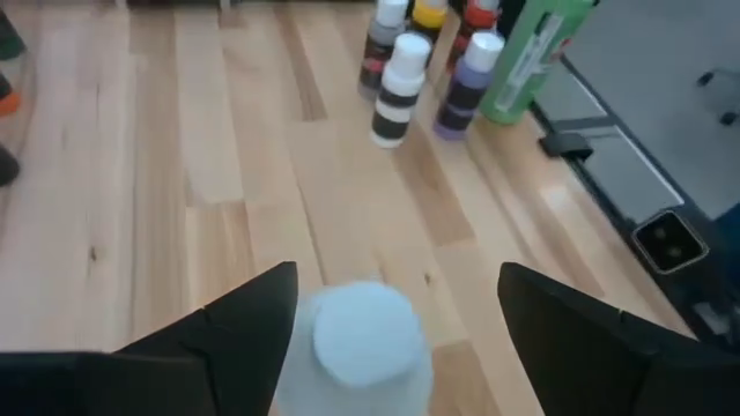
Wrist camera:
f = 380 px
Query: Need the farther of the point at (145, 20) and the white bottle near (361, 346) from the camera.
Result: The point at (145, 20)
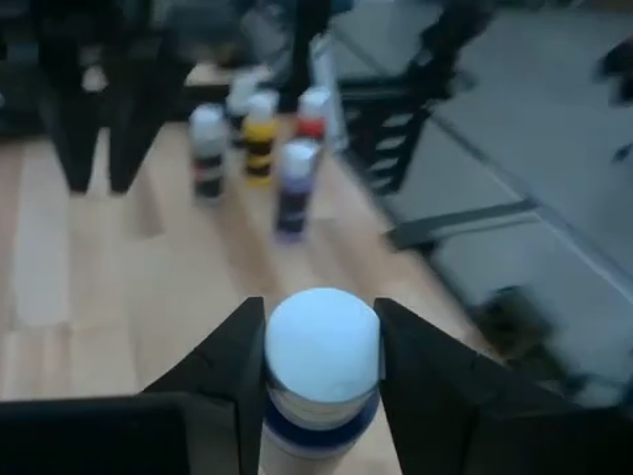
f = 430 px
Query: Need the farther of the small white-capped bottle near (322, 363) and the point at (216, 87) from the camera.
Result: The point at (216, 87)
